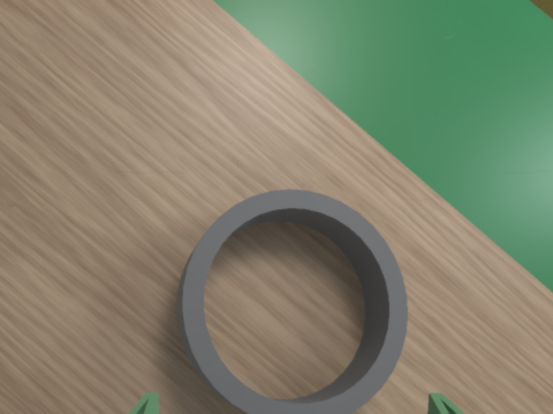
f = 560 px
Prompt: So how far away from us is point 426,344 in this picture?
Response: 257 mm

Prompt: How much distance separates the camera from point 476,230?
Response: 279 mm

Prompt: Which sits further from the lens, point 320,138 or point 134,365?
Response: point 320,138

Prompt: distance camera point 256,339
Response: 237 mm

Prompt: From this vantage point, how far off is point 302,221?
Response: 250 mm

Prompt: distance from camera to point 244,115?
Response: 262 mm

